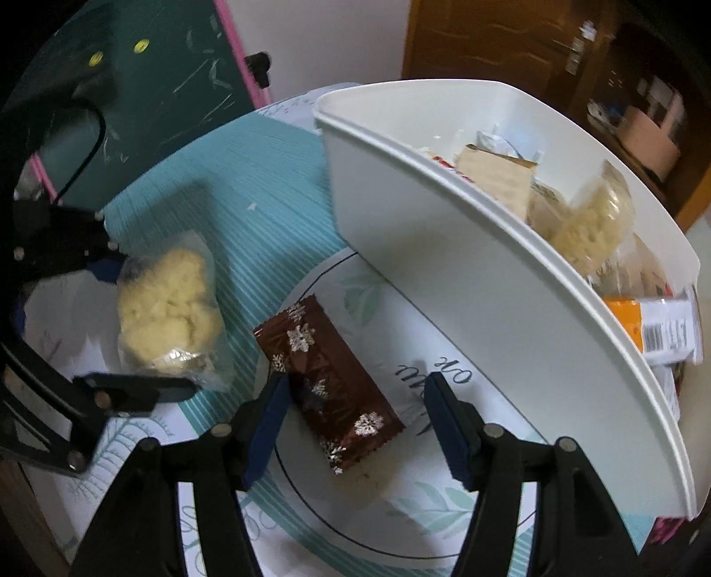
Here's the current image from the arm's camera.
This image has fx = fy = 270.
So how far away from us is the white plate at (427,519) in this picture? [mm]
97mm

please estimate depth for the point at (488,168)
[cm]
14.7cm

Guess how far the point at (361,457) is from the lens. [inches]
4.1in

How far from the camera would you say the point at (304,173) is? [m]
0.205m

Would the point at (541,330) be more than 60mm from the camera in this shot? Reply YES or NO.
YES

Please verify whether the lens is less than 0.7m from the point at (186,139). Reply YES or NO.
YES

